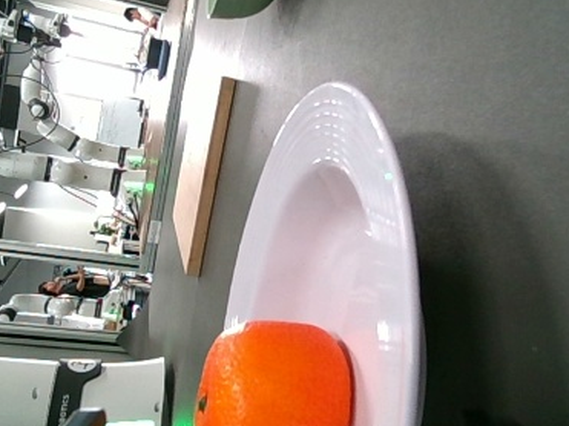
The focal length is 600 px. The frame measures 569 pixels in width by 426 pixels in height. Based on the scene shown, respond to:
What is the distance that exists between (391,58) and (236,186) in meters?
0.33

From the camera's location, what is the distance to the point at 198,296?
27.53 inches

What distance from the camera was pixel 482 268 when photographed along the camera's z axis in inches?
6.86

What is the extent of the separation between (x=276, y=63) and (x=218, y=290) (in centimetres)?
23.2

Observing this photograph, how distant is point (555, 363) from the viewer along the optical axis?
0.14 m

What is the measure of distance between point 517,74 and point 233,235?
0.41 metres

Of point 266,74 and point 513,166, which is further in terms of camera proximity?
point 266,74

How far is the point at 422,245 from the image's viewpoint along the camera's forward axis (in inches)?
8.32

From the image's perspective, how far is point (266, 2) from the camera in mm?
493

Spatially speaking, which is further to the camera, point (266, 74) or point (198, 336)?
point (198, 336)

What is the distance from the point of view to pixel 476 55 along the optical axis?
195 millimetres

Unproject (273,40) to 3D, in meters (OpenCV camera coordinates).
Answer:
(-0.009, -0.148, 0.512)

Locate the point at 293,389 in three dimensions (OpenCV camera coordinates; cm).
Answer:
(0.4, 6.6, 22.2)

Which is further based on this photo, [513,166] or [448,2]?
[448,2]

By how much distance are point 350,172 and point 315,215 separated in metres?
0.07

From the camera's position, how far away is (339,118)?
0.704 feet

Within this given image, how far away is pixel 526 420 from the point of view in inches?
5.74

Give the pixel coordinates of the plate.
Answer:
(338, 155)

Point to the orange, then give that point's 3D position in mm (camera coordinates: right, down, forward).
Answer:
(275,403), at (-3, 71, 219)
